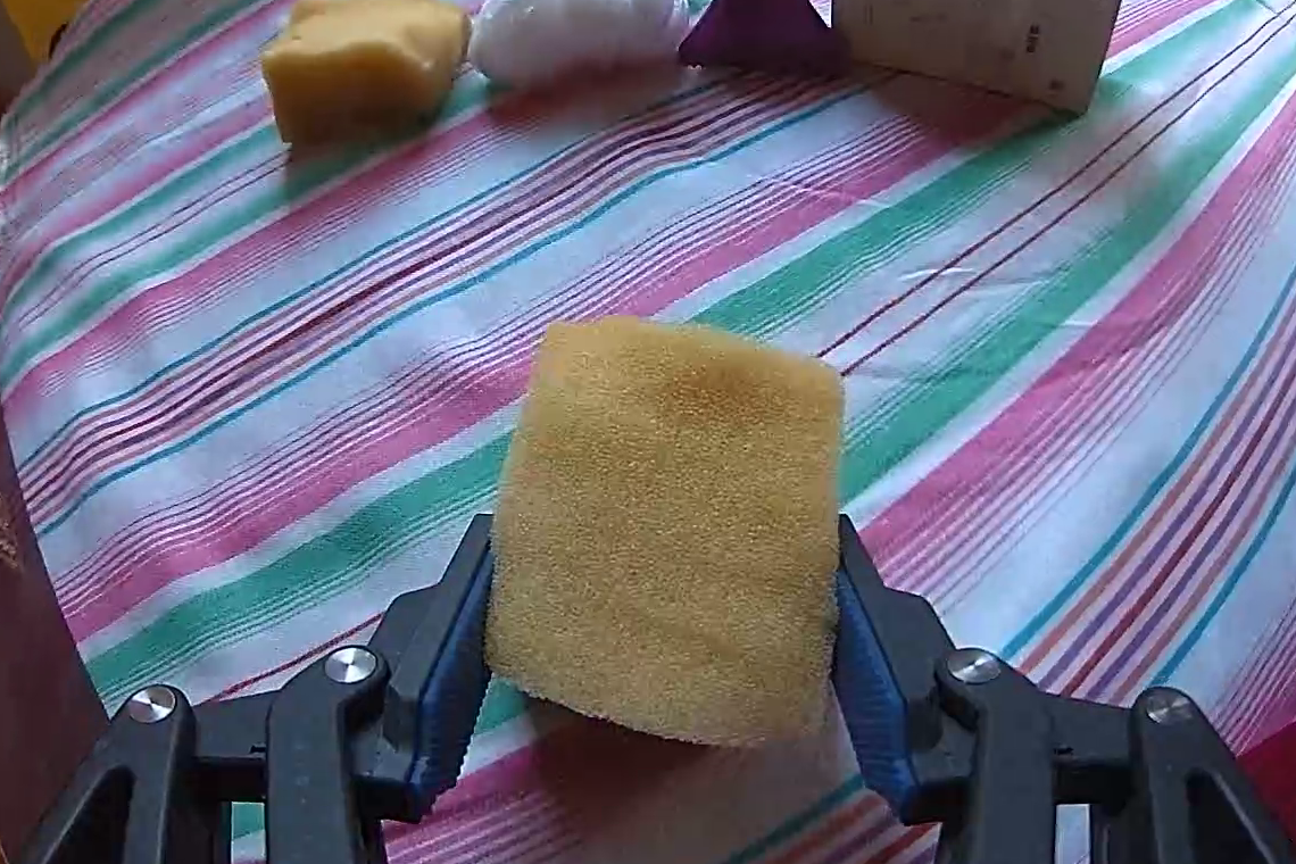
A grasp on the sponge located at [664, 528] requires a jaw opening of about 5.0 centimetres.
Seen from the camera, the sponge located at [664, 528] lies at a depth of 9.5 centimetres.
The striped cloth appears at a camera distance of 15.7 centimetres.
